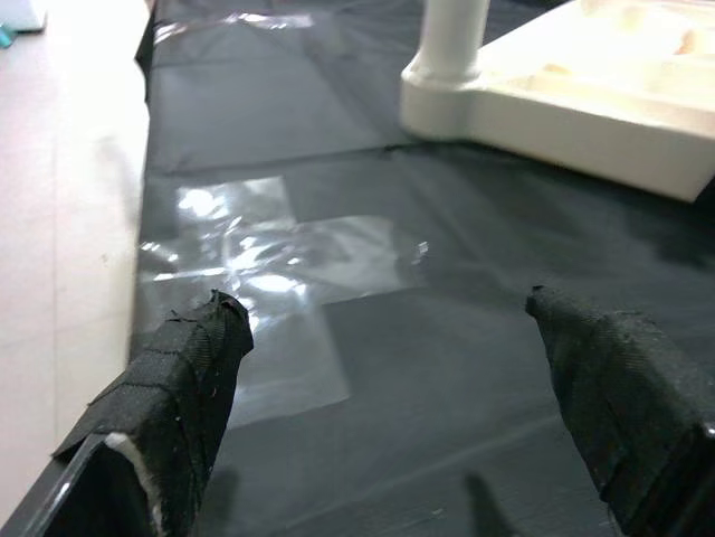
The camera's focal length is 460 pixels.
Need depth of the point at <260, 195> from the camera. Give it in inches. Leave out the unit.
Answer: 9.3
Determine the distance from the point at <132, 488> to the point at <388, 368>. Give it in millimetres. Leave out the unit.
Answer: 120
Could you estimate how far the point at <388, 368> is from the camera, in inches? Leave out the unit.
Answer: 6.8
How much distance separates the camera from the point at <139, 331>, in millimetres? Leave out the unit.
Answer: 173
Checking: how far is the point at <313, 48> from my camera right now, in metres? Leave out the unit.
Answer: 0.445
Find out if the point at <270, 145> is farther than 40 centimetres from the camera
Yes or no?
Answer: No.
